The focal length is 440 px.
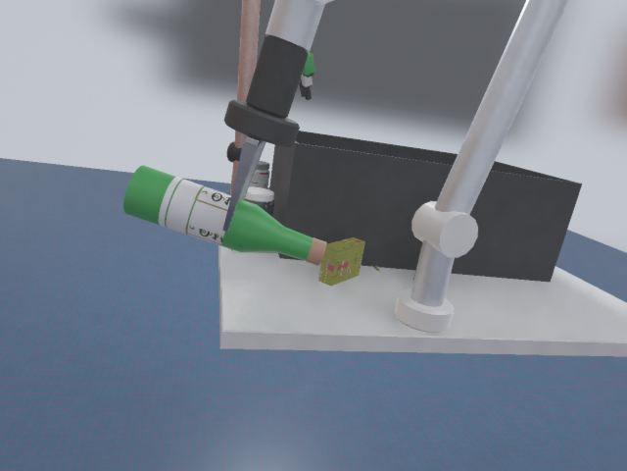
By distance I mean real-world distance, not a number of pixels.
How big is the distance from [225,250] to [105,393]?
3.444 ft

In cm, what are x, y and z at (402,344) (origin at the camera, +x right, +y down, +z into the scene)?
(12.6, 15.5, 62.3)

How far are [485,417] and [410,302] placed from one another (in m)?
1.380

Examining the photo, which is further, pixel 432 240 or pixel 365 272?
pixel 365 272

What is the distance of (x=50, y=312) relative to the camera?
6.559 ft

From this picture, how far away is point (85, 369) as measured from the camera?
165.7 cm

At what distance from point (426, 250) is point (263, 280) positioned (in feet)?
0.891

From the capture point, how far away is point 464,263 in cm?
91.4

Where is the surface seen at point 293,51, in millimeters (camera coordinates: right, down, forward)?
(-20, -186, 444)

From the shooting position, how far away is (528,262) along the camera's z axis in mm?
939

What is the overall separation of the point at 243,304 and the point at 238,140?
22.51 inches

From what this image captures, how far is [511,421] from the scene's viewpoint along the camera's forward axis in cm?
175.2

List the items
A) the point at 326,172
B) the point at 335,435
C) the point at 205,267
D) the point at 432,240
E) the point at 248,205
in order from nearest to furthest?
the point at 248,205 < the point at 432,240 < the point at 326,172 < the point at 335,435 < the point at 205,267

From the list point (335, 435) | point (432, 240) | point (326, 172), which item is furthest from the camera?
point (335, 435)

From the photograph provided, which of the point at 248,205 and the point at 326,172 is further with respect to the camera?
the point at 326,172

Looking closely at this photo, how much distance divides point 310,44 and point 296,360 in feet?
5.435

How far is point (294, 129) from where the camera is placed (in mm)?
470

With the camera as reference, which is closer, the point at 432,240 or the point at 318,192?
the point at 432,240

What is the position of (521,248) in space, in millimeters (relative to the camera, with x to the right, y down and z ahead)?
(440, 28, 925)

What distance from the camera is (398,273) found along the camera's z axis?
867 mm

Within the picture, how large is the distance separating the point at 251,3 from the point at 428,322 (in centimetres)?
79.4

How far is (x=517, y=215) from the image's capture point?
900 mm

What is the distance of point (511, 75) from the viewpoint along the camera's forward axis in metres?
0.572
